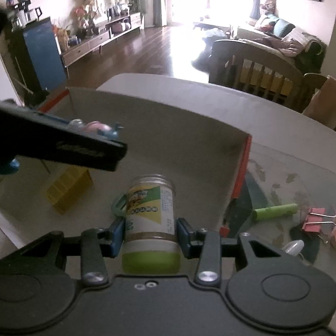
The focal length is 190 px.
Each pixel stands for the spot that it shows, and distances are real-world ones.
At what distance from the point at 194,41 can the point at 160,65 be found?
114.1cm

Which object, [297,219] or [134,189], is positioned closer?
[134,189]

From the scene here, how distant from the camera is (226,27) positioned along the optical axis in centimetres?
228.3

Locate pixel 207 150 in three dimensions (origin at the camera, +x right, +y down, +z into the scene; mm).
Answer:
(52, -23, 248)

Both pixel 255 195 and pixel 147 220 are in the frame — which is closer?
pixel 147 220

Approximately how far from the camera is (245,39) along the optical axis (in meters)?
1.38

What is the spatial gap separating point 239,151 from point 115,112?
0.588 ft

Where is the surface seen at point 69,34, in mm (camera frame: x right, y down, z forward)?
(-1313, -1887, 1932)

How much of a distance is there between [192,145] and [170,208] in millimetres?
137

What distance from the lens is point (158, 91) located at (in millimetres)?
438

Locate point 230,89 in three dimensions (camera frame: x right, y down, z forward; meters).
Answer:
(0.165, -0.204, 0.455)

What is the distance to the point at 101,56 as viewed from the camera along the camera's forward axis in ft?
8.03

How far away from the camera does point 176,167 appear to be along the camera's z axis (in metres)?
0.30

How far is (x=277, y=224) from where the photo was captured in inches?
9.81

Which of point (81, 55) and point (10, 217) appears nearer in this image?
point (10, 217)

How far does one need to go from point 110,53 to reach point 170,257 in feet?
10.34

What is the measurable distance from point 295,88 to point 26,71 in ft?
7.59

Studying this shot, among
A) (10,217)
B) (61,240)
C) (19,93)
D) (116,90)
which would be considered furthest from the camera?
(19,93)

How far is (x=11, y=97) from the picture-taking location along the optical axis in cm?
131.2

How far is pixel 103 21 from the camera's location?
245.3 centimetres

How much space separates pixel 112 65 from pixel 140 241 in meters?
2.65

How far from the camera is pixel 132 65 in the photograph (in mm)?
2230

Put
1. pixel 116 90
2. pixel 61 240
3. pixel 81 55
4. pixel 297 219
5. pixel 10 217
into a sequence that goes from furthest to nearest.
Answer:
pixel 81 55
pixel 116 90
pixel 297 219
pixel 10 217
pixel 61 240
